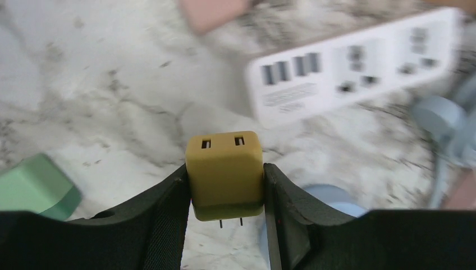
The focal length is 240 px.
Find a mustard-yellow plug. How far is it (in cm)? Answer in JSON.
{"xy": [224, 160], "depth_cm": 12.2}
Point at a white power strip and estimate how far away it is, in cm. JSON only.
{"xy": [359, 62], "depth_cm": 16.6}
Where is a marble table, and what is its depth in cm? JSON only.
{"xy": [84, 84], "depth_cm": 16.1}
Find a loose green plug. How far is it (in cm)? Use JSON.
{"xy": [36, 185], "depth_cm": 15.4}
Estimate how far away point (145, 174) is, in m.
0.192
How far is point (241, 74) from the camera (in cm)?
18.1
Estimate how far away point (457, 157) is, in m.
0.222
